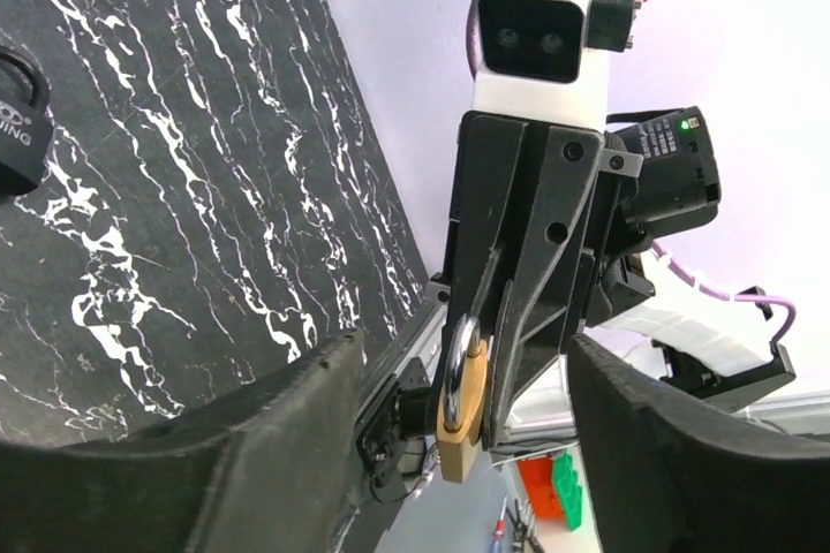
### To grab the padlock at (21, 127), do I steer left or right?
left

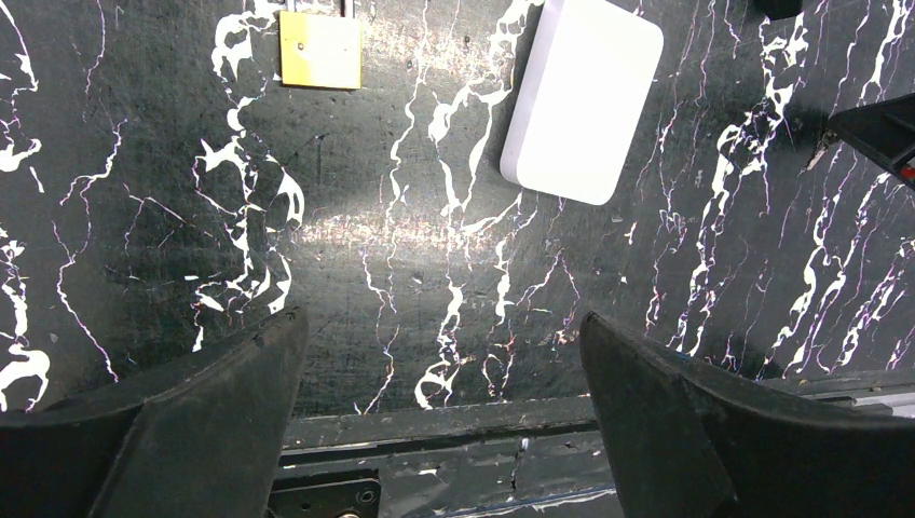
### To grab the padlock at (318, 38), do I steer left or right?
left

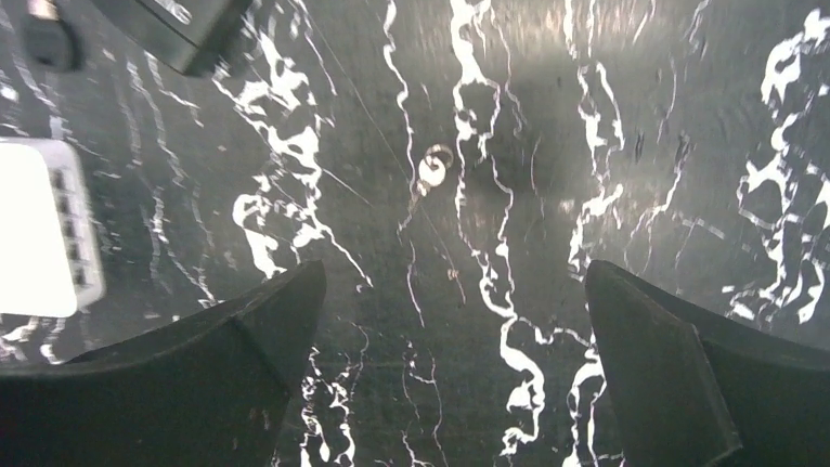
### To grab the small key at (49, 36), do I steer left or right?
left

